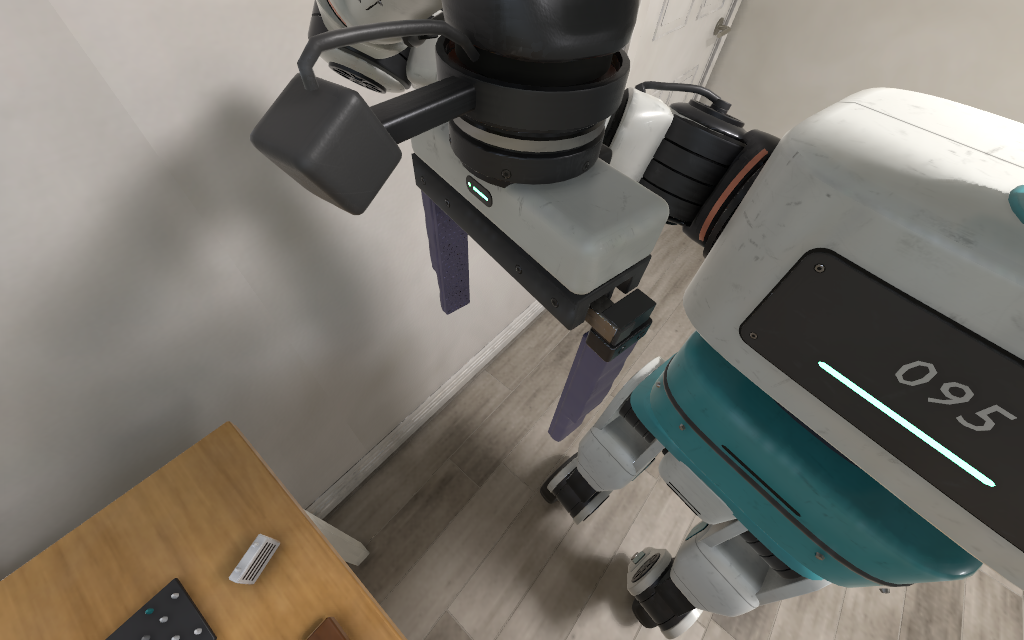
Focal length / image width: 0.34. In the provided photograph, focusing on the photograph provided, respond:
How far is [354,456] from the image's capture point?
47.06 inches

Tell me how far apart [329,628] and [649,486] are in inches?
46.84

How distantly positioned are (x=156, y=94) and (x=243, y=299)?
0.298 meters

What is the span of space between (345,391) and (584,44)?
999mm

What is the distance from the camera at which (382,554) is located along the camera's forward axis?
46.48 inches

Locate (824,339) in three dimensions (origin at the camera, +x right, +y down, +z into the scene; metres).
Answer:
(0.205, 0.013, 0.252)

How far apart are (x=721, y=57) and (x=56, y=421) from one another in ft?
7.981

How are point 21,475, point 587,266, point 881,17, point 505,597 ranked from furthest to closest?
point 881,17 → point 505,597 → point 21,475 → point 587,266

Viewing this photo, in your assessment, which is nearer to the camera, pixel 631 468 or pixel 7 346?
pixel 7 346

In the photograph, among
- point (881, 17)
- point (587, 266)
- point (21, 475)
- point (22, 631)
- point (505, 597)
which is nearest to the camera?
point (587, 266)

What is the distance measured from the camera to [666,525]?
1.280 m

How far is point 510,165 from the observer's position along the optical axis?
14.0 cm

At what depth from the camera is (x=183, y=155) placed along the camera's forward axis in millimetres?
457

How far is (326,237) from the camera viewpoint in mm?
675

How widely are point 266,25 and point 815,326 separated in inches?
24.87

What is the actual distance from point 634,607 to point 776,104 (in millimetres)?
2093

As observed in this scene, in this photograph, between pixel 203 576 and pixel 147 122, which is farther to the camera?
pixel 203 576

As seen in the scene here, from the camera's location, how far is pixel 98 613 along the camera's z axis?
422 millimetres

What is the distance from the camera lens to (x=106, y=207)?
430 mm

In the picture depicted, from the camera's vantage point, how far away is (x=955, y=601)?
1.201 m

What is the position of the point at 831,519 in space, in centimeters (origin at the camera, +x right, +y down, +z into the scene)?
(27.3, 17.0, 32.8)

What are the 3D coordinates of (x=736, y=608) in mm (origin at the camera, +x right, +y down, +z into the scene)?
(370, 476, 634)

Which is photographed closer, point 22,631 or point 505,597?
point 22,631
